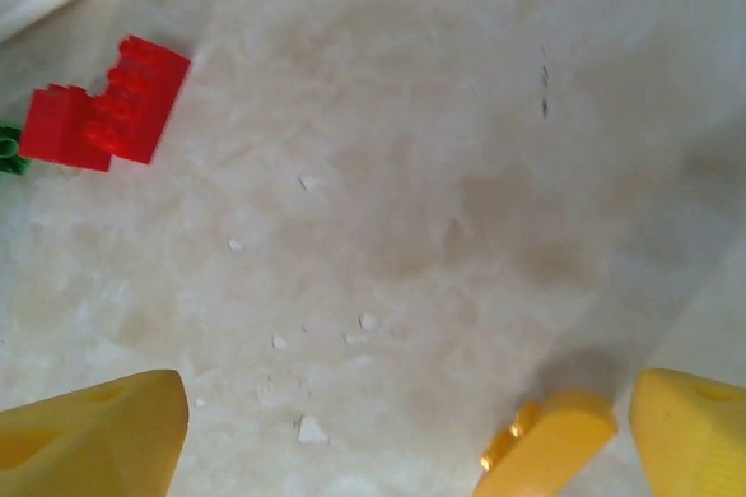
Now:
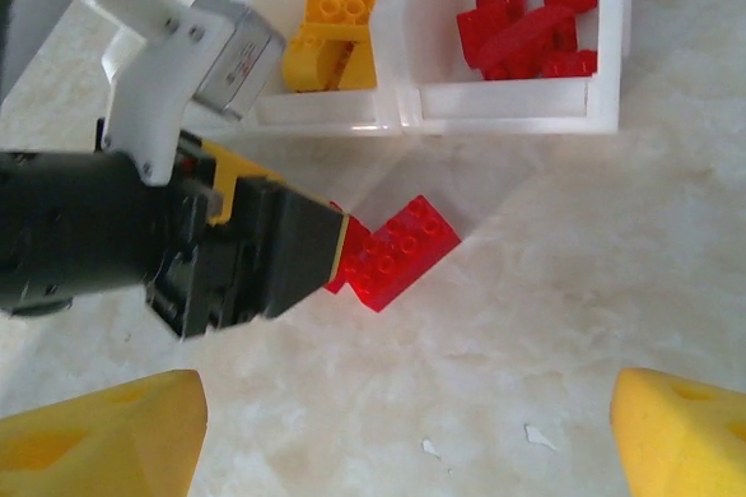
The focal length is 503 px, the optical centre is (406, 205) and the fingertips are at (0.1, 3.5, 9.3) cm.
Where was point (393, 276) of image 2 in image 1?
[133, 118]
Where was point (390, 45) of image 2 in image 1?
out of view
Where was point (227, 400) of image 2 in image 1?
[58, 317]
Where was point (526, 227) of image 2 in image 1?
[240, 17]
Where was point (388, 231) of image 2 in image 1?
[111, 81]
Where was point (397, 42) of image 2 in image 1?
out of view
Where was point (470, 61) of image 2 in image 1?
out of view
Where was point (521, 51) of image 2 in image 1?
out of view
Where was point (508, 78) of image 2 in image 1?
out of view
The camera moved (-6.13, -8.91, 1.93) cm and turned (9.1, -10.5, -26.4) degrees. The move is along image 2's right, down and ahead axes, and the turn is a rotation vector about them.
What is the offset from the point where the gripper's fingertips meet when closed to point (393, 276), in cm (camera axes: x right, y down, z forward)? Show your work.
Match in image 1: (133, 118)
Lens distortion: small
Corrected for the turn = (133, 118) rotated by (-9.1, 10.5, 26.4) degrees = (288, 118)
Parallax in y = 118 - 276 = -158 px
Pixels from centre = 118 - 205 = -87 px
Depth = (focal length × move down - pixels from centre × move ahead) / parallax = (503 × (-8.91) - (-87) × 1.93) / (-158) = (-4481.73 - (-167.91)) / (-158) = -4313.82 / (-158) = 27.3 cm
Right of the camera = (x - centre x) × depth / focal length = (393 - 406) × 27.3 / 503 = -0.7 cm
Down from the camera = (y - centre y) × depth / focal length = (276 - 205) × 27.3 / 503 = 3.9 cm
From the fingertips = (right, down, depth) - fingertips = (-0.7, 3.9, 27.3) - (0.1, 3.5, 9.3) = (-0.8, 0.4, 18.0) cm
Would the fingertips close on that exact spot? no
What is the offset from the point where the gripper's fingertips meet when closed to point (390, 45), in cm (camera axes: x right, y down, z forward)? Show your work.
Match in image 1: out of view, so can't triangulate
Depth ≈ 27.9 cm
Right of the camera = (x - centre x) × depth / focal length = (390 - 406) × 27.9 / 503 = -0.9 cm
Down from the camera = (y - centre y) × depth / focal length = (45 - 205) × 27.9 / 503 = -8.9 cm
From the fingertips = (right, down, depth) - fingertips = (-0.9, -8.9, 27.9) - (0.1, 3.5, 9.3) = (-1.0, -12.4, 18.6) cm
Would the fingertips close on that exact spot? no
